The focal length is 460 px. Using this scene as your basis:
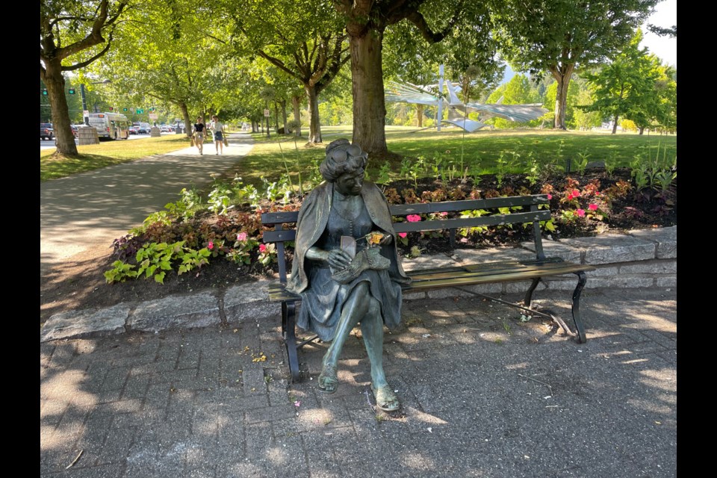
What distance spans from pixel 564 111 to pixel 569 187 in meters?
26.8

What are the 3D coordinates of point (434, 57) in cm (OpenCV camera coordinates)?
(228, -547, 1382)

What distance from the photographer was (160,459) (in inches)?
98.7

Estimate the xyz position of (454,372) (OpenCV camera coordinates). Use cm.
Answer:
(70, 97, 333)

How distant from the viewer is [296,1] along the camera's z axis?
12945mm

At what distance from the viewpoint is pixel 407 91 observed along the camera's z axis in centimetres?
4359

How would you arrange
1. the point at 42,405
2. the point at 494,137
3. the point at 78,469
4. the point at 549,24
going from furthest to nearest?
the point at 494,137
the point at 549,24
the point at 42,405
the point at 78,469

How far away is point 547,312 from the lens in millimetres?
4109

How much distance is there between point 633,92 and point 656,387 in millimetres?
28116

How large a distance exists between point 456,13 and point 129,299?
8.84m

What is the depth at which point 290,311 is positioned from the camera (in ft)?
10.8

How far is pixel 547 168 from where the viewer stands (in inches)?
286

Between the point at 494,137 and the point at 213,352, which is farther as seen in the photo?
the point at 494,137

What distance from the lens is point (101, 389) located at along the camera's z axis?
10.3ft

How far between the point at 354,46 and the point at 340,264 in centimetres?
802

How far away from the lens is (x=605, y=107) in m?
26.9

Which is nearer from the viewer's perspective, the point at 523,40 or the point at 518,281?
the point at 518,281

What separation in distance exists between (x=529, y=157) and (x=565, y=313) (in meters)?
4.88

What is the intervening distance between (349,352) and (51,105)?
674 inches

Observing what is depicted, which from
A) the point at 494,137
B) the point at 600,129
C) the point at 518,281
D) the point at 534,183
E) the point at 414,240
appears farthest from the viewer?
the point at 600,129

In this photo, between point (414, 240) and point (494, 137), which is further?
point (494, 137)

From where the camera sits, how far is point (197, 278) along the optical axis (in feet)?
14.8

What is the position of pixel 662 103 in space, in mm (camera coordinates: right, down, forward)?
(16949, -7549, 25594)
